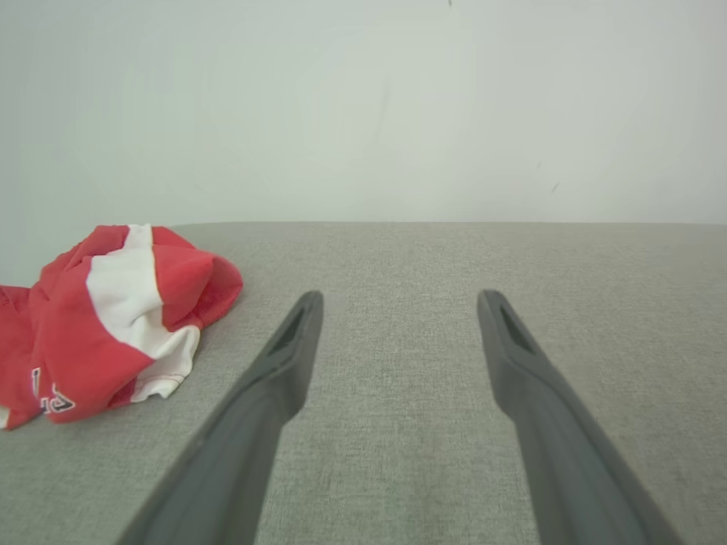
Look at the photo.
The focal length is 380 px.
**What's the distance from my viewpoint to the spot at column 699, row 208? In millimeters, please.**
It's about 580 mm away.

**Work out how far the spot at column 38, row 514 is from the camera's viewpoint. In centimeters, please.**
Roughly 18.4 cm.

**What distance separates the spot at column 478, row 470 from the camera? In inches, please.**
Approximately 7.1 in.

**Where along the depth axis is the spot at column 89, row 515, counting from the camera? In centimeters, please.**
Maybe 18.2 cm.

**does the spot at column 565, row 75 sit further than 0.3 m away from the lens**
yes

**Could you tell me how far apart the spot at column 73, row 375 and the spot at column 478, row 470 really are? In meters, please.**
I'd say 0.219 m.

